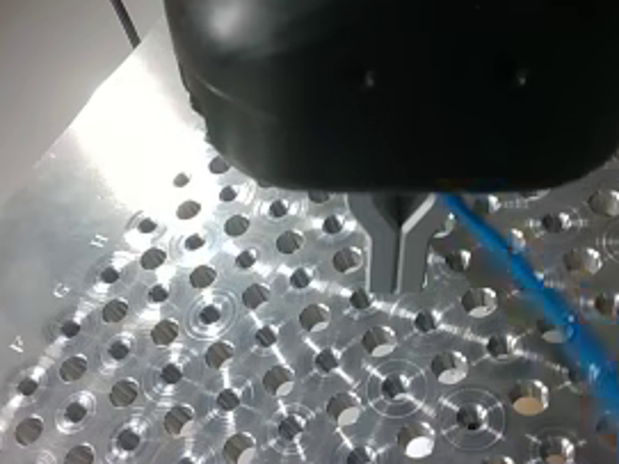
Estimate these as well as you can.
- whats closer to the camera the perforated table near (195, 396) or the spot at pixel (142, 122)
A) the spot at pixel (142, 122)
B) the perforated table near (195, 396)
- B
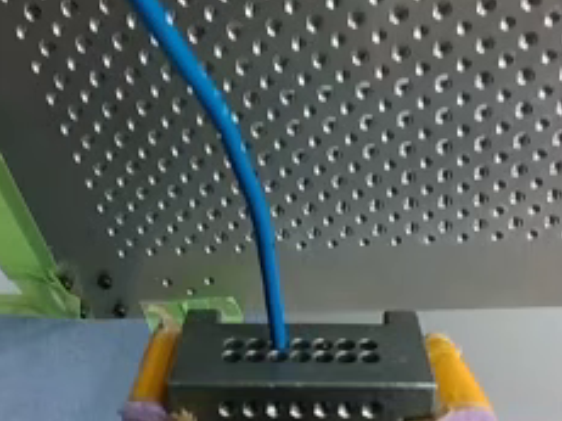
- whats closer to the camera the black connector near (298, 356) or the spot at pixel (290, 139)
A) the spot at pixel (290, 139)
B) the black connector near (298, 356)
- B
